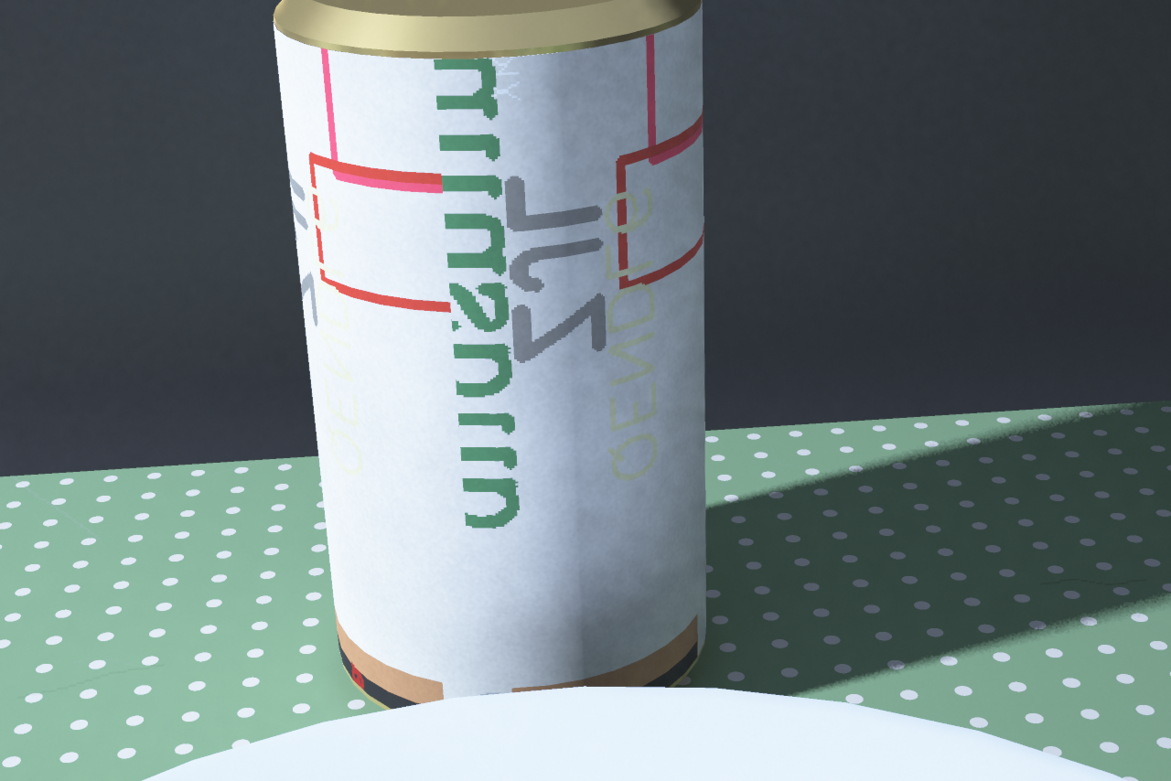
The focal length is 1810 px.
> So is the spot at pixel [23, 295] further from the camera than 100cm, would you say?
no
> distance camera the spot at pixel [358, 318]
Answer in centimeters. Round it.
27cm
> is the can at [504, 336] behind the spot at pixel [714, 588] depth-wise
no
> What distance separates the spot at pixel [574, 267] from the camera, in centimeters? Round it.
27cm
